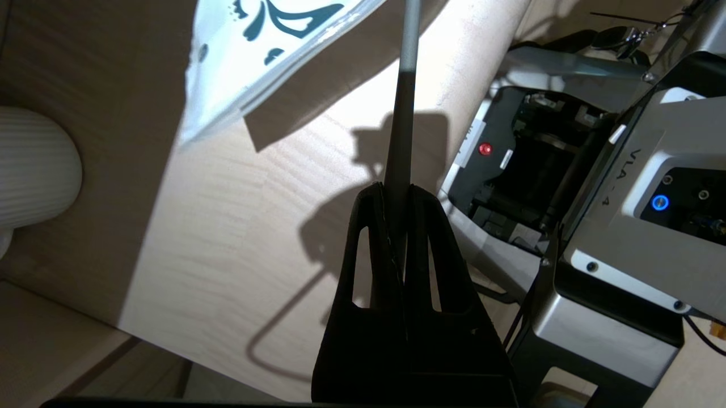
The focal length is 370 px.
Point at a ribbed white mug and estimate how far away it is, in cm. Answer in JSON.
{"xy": [41, 171], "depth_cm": 25.5}
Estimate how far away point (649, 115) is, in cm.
34.7
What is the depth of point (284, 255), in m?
0.297
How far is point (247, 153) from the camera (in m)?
0.283
